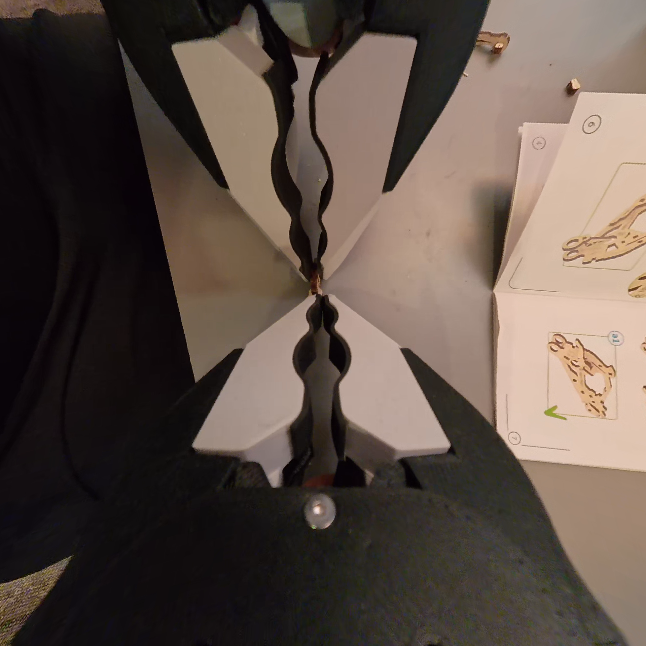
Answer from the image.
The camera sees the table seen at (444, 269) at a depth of 159 millimetres.
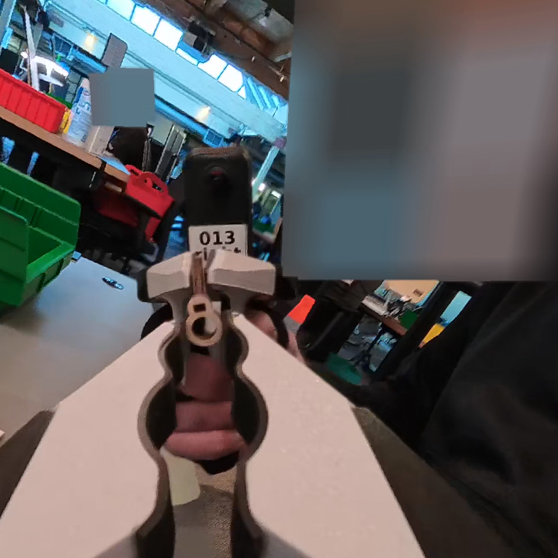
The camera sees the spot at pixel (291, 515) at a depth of 67 millimetres.
